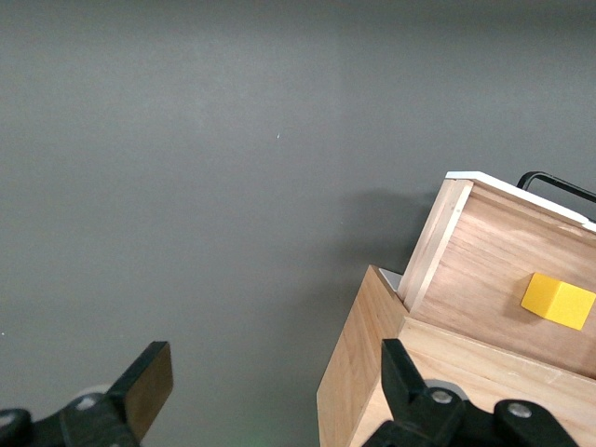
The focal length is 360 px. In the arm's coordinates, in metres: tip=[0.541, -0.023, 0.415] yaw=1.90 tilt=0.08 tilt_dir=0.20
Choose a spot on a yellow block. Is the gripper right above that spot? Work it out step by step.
Yellow block: at (560, 302)
Where the gripper would land: (297, 222)
Gap right in the image ≈ 0.314 m
Gap up in the image ≈ -0.076 m
Image right, in the arm's axes = (cos(yaw), sin(yaw)) = (cos(1.90), sin(1.90)) = (-0.323, 0.946)
Image up, in the arm's axes = (-sin(yaw), cos(yaw)) = (-0.946, -0.323)
Move = gap right * image right + gap up * image up = 0.314 * (-0.323, 0.946) + (-0.076) * (-0.946, -0.323) = (-0.030, 0.322) m
Target = tip + move = (0.541, -0.023) + (-0.030, 0.322) = (0.511, 0.299) m
Length of the move = sqrt((-0.030)^2 + 0.322^2) = 0.323 m
Lined up (within 0.02 m)? 0.323 >= 0.02, so no
